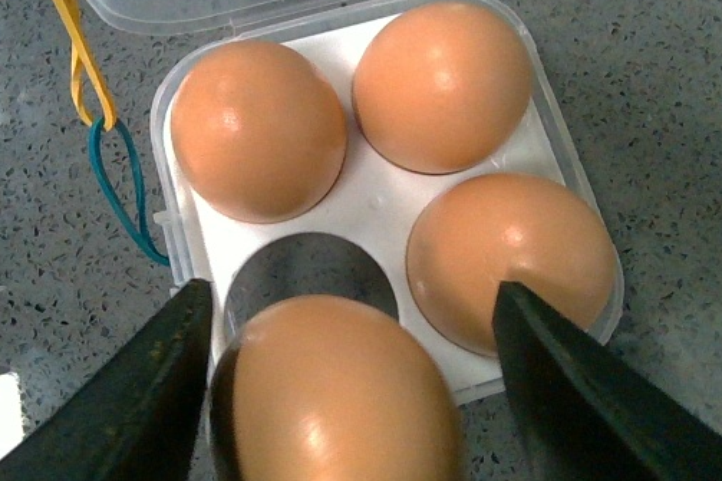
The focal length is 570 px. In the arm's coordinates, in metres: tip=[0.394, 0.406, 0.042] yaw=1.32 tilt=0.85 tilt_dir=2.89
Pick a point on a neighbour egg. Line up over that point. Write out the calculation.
Neighbour egg: at (511, 262)
Where the gripper would land: (342, 297)
Error right in the image ≈ 0.035 m
Error up in the image ≈ 0.008 m
Image right, in the arm's axes = (cos(yaw), sin(yaw)) = (cos(1.32), sin(1.32)) = (0.248, 0.969)
Image up, in the arm's axes = (-sin(yaw), cos(yaw)) = (-0.969, 0.248)
Move = error right × image right + error up × image up = 0.035 × (0.248, 0.969) + 0.008 × (-0.969, 0.248) = (0.001, 0.036) m
New position = tip + move = (0.394, 0.406) + (0.001, 0.036) = (0.395, 0.442) m
Length of the move = √(0.001² + 0.036²) = 0.036 m
Already lined up (within 0.02 m)? 0.036 ≥ 0.02, so no
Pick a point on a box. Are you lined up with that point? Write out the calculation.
Box: at (376, 203)
Where the gripper would land: (342, 297)
Error right in the image ≈ 0.012 m
Error up in the image ≈ 0.027 m
Image right, in the arm's axes = (cos(yaw), sin(yaw)) = (cos(1.32), sin(1.32)) = (0.248, 0.969)
Image up, in the arm's axes = (-sin(yaw), cos(yaw)) = (-0.969, 0.248)
Move = error right × image right + error up × image up = 0.012 × (0.248, 0.969) + 0.027 × (-0.969, 0.248) = (-0.023, 0.018) m
New position = tip + move = (0.394, 0.406) + (-0.023, 0.018) = (0.371, 0.424) m
Length of the move = √((-0.023)² + 0.018²) = 0.029 m
Lined up (within 0.02 m)? 0.029 ≥ 0.02, so no
